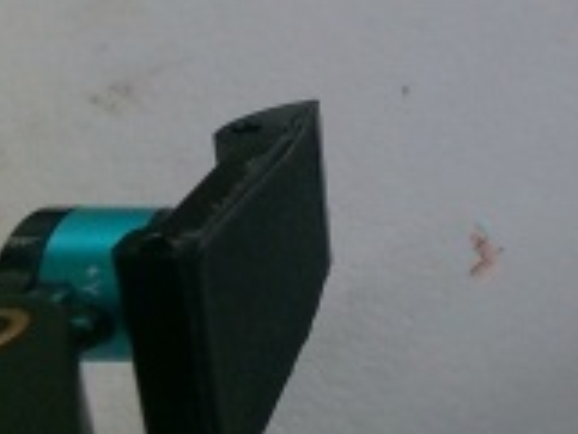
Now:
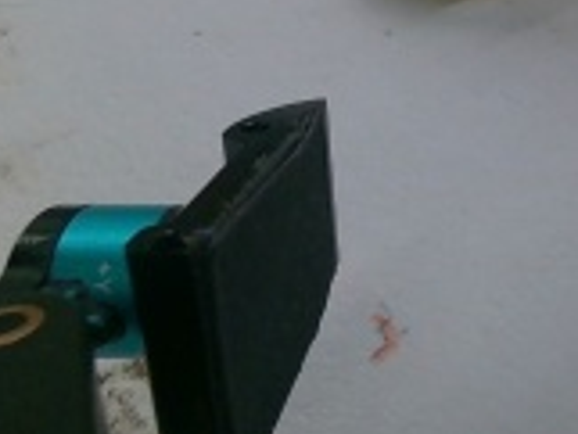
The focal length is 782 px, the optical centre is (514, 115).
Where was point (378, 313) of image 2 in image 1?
[475, 233]
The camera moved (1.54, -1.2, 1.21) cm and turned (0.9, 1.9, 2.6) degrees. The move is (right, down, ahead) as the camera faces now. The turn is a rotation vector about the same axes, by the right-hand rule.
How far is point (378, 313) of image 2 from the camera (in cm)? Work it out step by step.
Match in image 1: (475, 233)
Lens distortion: small
Corrected for the turn = (475, 233) rotated by (-0.9, -1.9, -2.6) degrees = (455, 248)
Parallax in x = 455 − 378 = 77 px
Pixels from centre = 455 − 514 = -59 px
Depth = (focal length × move right − pixels from centre × move ahead) ÷ parallax = (782 × 1.54 − (-59) × 1.21) ÷ 77 = (1204.28 − (-71.39)) ÷ 77 = 1275.67 ÷ 77 = 16.6 cm
